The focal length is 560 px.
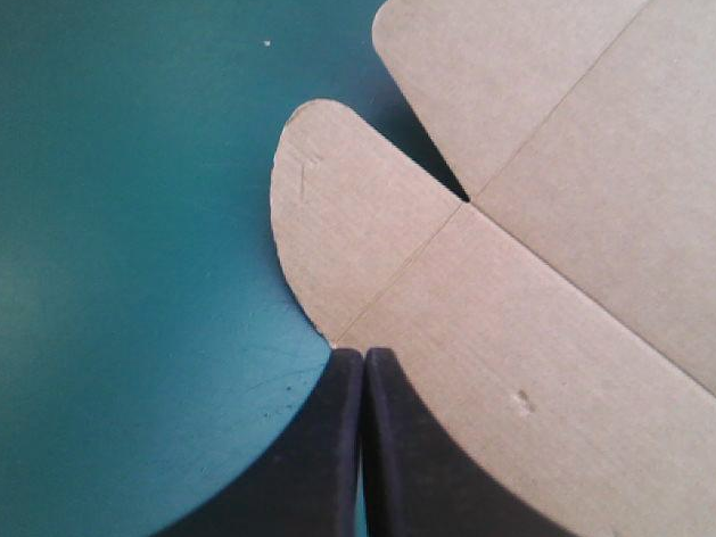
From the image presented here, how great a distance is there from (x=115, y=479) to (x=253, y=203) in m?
0.146

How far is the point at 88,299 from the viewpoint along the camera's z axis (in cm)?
28.0

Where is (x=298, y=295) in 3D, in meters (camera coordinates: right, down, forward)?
(-0.029, 0.013, 0.272)

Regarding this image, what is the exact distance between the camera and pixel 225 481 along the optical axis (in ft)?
0.843

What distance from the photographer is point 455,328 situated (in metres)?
0.232

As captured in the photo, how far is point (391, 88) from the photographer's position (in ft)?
1.081

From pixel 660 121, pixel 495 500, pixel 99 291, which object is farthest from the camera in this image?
pixel 99 291

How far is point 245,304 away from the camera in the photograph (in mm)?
283

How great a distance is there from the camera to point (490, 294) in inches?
8.98

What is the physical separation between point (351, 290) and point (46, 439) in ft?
0.501

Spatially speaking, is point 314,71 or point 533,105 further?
point 314,71

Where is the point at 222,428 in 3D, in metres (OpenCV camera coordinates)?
(-0.062, 0.074, 0.265)

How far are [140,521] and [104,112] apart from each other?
0.214 meters

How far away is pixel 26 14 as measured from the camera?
33.5 cm

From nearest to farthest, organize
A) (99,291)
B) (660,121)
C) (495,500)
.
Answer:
(495,500)
(660,121)
(99,291)

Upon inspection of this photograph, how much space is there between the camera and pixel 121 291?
28.2 cm

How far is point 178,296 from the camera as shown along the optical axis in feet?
0.930

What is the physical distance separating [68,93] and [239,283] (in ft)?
0.502

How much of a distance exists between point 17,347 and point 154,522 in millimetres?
105

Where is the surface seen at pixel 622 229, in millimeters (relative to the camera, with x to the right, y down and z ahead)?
(100, -15, 213)

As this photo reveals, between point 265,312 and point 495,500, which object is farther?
point 265,312

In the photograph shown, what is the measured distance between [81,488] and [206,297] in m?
0.098

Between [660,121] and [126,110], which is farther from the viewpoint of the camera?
[126,110]
